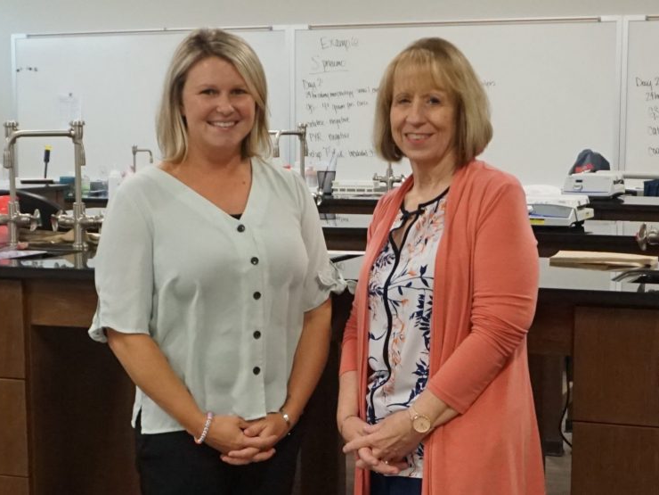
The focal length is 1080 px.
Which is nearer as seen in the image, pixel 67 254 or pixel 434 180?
pixel 434 180

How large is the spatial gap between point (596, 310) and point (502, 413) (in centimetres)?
49

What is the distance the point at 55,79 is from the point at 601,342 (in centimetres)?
591

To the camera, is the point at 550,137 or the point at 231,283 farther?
the point at 550,137

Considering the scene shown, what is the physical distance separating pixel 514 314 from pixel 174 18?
5863 millimetres

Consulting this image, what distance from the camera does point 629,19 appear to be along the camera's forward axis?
20.6 ft

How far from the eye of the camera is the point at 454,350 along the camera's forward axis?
161 centimetres

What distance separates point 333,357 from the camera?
2481mm

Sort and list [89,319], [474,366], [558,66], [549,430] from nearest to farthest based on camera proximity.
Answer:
[474,366] → [89,319] → [549,430] → [558,66]

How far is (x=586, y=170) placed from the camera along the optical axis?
204 inches

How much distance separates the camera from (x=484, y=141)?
1.67m

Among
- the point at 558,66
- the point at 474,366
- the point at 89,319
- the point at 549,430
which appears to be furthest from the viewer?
the point at 558,66

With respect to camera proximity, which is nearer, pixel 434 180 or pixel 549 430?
pixel 434 180

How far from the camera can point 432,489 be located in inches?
63.7

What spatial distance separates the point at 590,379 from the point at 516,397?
0.46m

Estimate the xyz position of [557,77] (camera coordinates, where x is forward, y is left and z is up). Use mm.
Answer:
(6406, -1340, 1002)

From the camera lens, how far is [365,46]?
672 centimetres

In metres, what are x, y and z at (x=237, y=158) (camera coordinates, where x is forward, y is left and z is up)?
(1.88, 0.16, 0.16)

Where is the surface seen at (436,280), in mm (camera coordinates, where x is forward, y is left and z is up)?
(1611, -159, -49)

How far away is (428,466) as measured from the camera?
64.1 inches

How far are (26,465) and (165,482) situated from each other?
80 cm

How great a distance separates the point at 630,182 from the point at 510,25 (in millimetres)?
1161

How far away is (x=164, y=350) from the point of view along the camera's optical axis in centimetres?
181
